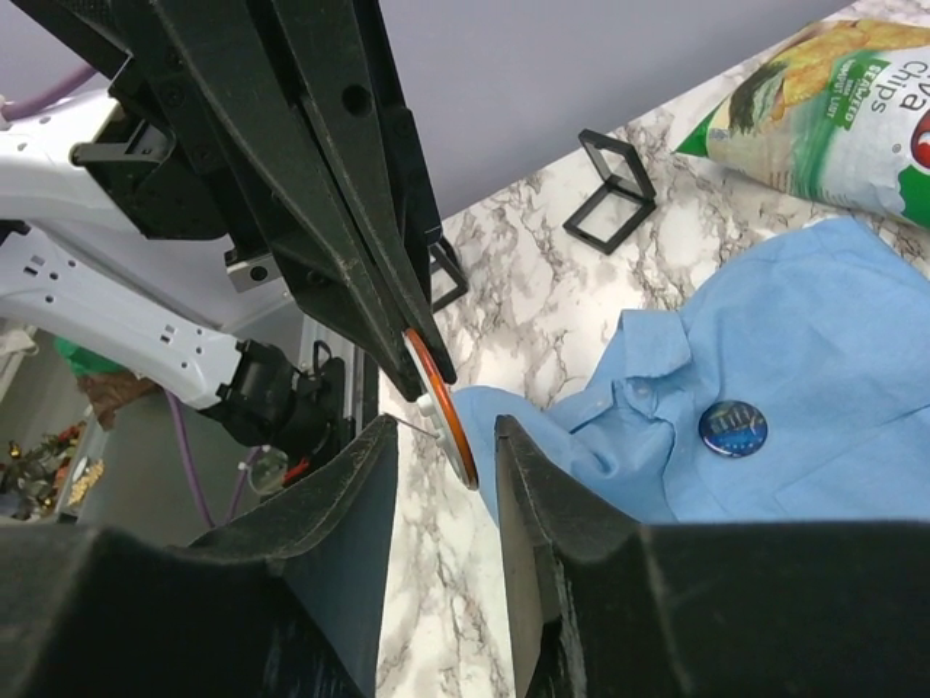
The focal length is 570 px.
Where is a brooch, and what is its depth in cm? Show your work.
Pixel: (731, 428)
Edges: (733, 400), (733, 457)
Size in pixels = 457 - 400 = 57 px
Actual size ≈ 4.1 cm
Depth = focal length × actual size / size in pixels = 570 × 4.1 / 57 = 41.0 cm
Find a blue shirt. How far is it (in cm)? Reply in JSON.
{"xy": [814, 364], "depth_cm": 38.4}
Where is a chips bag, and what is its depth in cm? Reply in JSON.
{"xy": [858, 102], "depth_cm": 40.4}
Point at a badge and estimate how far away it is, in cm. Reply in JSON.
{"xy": [441, 412], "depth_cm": 14.4}
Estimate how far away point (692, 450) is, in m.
0.395
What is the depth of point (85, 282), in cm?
44.3
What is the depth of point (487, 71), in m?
0.626
